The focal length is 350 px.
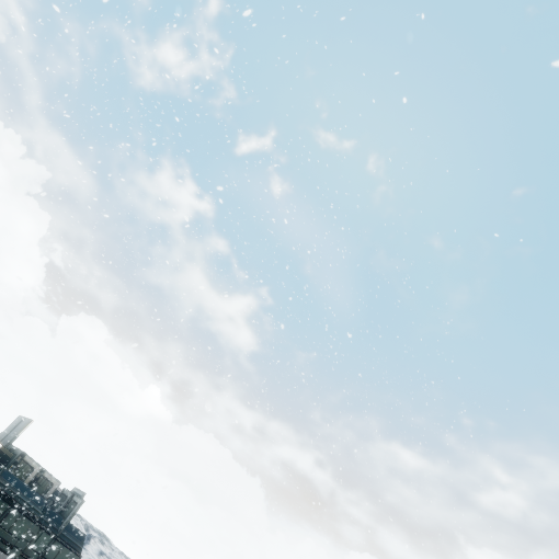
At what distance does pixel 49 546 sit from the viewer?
21.3 metres

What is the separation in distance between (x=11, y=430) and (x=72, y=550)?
1047 centimetres

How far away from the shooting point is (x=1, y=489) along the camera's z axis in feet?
63.7

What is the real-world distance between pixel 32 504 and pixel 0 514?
1.57 metres

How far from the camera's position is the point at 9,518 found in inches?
784

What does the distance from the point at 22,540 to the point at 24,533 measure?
377mm

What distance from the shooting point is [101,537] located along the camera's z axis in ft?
153

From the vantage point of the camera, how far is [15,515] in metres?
20.2

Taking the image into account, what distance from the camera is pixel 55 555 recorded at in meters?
21.5

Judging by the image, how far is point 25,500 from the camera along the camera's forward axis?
20442 mm

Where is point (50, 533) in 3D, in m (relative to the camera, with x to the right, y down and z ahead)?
(-14.45, 15.72, 21.43)

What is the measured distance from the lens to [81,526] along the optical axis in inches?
1738

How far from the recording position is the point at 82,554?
35.6 m

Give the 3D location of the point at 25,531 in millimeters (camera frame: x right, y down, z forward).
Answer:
(-15373, 14960, 20443)

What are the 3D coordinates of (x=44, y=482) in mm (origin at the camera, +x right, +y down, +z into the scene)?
(-16126, 13658, 23088)
